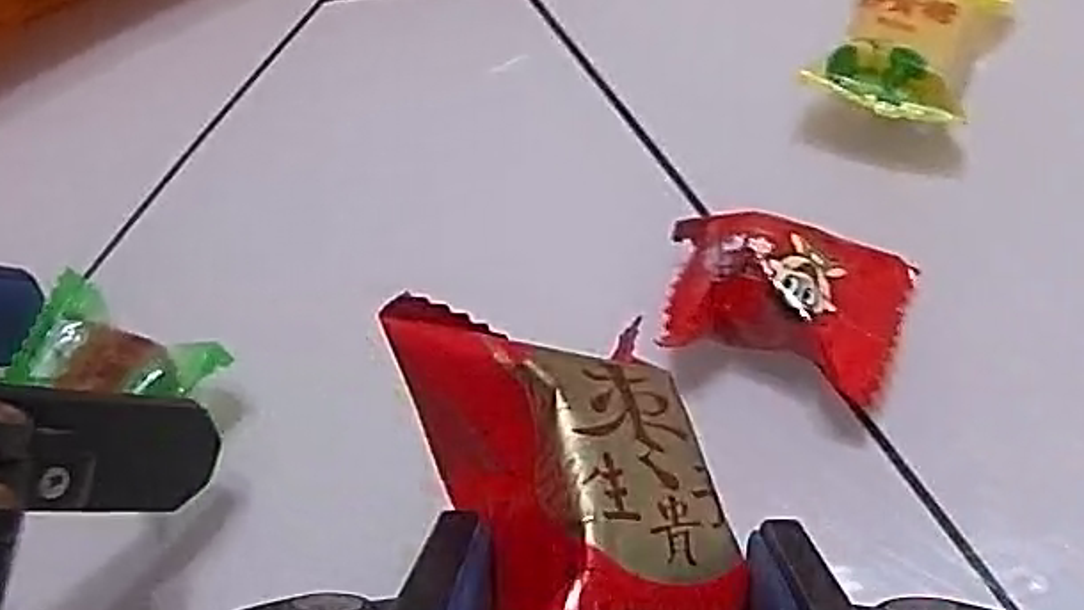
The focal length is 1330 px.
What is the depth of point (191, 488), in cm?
20.5
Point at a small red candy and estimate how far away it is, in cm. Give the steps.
Location: (781, 297)
Endpoints: (679, 266), (899, 340)
Apparent size = sqrt((899 - 679)**2 + (340 - 266)**2) = 232 px
Actual size ~ 3.8 cm
Depth = focal length * actual size / apparent size = 1330 * 3.8 / 232 = 21.8 cm
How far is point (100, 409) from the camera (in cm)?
18.7
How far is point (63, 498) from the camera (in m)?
0.182
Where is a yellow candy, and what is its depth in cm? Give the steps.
Location: (905, 43)
Endpoints: (855, 3), (978, 63)
Apparent size = sqrt((978 - 855)**2 + (63 - 3)**2) = 137 px
Actual size ~ 2.6 cm
Depth = focal length * actual size / apparent size = 1330 * 2.6 / 137 = 25.2 cm
